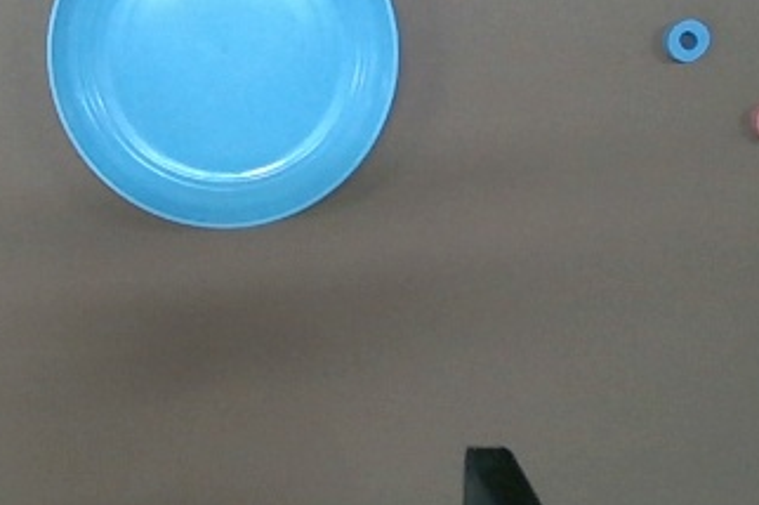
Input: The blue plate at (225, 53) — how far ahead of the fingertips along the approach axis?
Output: 37.6 cm.
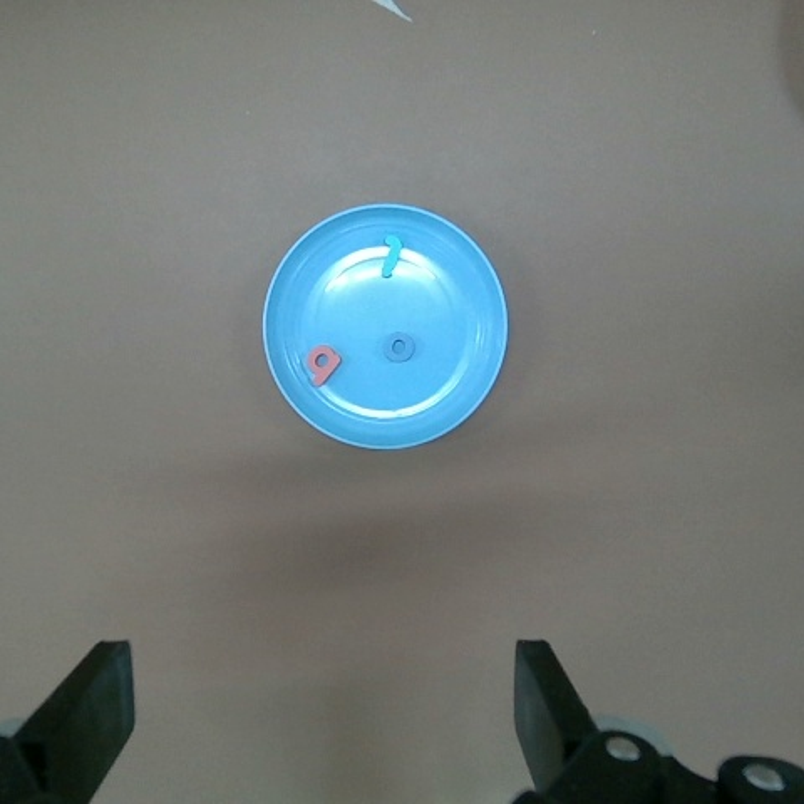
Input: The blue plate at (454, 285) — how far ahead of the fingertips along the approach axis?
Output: 38.2 cm.
